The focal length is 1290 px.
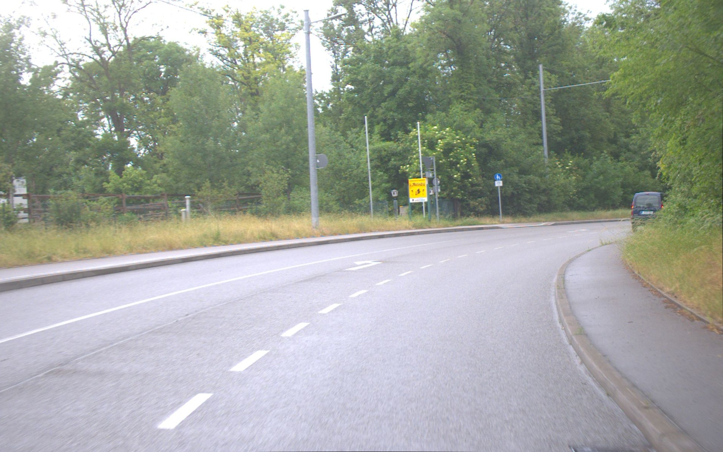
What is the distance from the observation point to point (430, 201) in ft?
252

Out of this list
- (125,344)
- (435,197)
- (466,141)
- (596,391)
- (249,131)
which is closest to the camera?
(596,391)

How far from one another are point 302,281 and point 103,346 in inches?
412

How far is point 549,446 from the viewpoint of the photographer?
8.19 metres

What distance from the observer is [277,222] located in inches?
1966

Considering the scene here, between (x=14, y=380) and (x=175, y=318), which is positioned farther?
(x=175, y=318)

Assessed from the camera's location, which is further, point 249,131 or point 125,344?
point 249,131

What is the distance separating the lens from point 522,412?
30.8 ft

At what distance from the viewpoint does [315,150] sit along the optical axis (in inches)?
2493

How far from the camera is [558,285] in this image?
76.4 feet

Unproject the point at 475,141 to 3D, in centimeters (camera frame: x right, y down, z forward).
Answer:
(686, -472, 7635)

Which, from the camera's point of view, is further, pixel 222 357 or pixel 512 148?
pixel 512 148

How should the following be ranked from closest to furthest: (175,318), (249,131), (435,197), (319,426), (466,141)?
(319,426) → (175,318) → (249,131) → (435,197) → (466,141)

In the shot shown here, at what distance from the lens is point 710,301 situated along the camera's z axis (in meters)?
14.6

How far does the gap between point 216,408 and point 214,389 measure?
35.5 inches

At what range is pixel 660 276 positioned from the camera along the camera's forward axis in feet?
65.6

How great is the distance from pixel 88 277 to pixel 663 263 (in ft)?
34.6

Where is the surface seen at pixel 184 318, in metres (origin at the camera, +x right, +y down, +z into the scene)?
(-2.17, 1.20, 16.08)

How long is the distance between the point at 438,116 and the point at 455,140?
12.1 feet

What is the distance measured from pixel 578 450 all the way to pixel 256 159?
50.4m

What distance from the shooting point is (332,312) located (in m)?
17.2

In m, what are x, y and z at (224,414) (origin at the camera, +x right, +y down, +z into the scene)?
(-0.95, 1.35, 9.14)

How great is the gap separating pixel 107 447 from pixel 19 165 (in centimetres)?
3595
